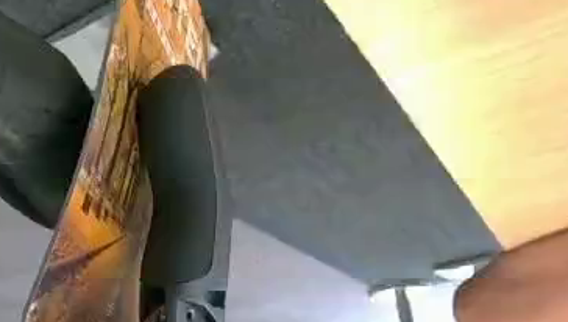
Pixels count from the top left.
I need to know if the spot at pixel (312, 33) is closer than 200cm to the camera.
yes

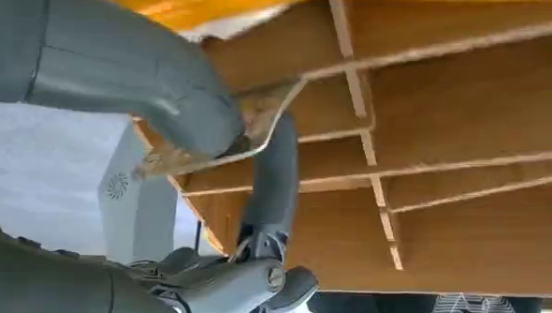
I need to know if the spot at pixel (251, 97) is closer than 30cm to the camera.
yes

